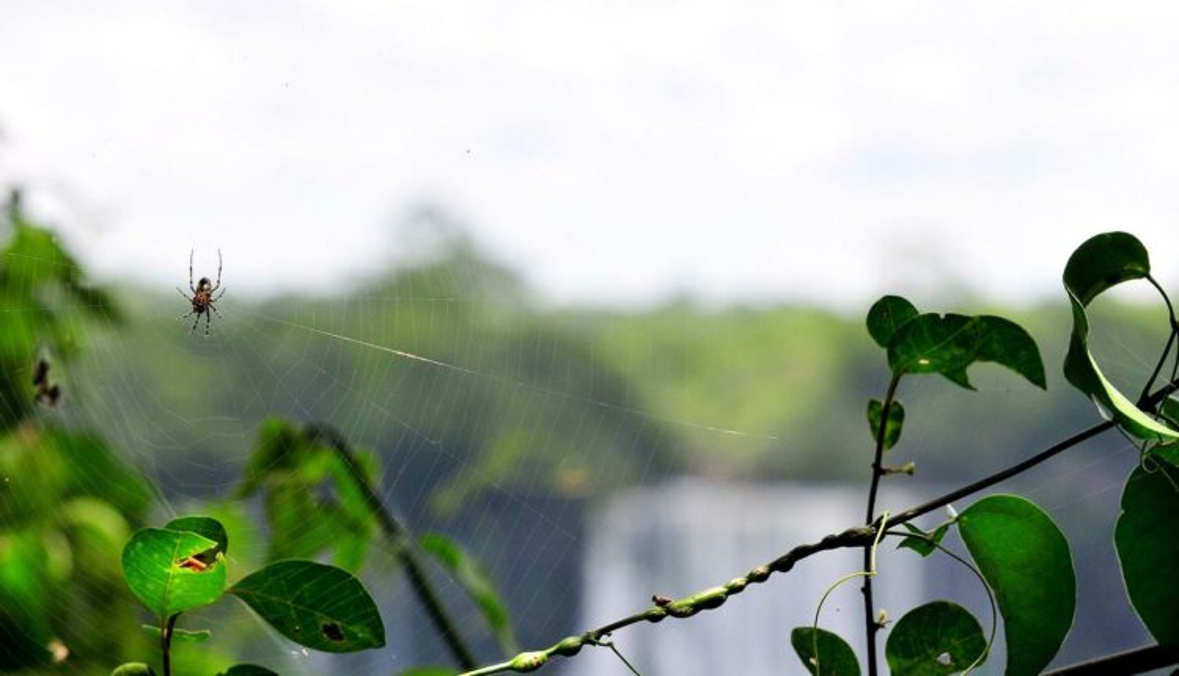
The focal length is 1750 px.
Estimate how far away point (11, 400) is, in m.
1.093
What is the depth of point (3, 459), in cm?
102.8
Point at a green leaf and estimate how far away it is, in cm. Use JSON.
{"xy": [964, 348], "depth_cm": 61.0}
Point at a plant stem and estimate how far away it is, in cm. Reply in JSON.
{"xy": [396, 544], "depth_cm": 90.8}
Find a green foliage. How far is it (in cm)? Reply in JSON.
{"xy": [315, 606], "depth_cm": 61.3}
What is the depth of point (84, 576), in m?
1.061
